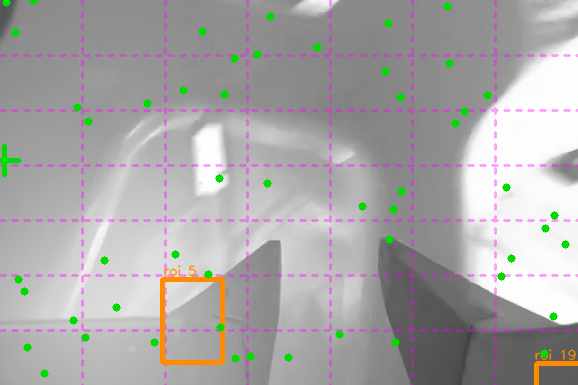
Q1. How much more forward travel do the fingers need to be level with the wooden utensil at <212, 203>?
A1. 0.087 meters

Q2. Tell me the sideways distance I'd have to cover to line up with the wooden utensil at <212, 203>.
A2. left 0.062 meters

